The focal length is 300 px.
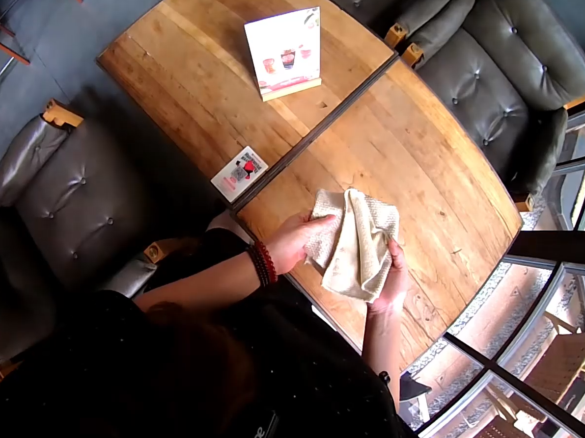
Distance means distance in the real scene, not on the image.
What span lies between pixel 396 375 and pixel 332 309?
28.3 cm

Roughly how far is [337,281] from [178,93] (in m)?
0.58

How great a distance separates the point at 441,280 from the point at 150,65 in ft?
3.13

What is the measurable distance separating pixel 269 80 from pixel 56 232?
2.969 feet

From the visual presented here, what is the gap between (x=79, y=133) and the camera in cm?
87.3

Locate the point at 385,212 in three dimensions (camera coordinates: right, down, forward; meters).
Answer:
(0.150, -0.009, 0.473)

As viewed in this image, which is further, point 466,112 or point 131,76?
point 466,112

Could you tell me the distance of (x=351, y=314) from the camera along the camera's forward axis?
2.263ft

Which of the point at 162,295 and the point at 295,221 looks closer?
the point at 162,295

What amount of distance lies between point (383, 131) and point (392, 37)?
14.69 inches

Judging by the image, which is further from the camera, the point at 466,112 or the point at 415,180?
the point at 466,112

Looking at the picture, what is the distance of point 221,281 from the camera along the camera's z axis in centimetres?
37.9

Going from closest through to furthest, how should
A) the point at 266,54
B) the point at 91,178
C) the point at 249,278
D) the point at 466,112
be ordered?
the point at 249,278 → the point at 266,54 → the point at 91,178 → the point at 466,112

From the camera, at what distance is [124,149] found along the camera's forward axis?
0.96 m

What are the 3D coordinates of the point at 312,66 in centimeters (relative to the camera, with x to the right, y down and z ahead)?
(5.9, -34.4, 63.2)

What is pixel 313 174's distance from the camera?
27.03 inches

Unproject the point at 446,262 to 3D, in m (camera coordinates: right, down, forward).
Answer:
(0.410, 0.114, 0.716)

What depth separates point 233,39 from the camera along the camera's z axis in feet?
2.23

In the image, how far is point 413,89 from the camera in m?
0.72

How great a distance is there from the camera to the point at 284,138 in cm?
69.0

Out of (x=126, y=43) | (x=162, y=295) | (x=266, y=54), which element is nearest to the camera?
(x=162, y=295)

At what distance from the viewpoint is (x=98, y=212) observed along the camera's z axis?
88.6cm

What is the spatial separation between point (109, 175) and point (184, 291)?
0.78m
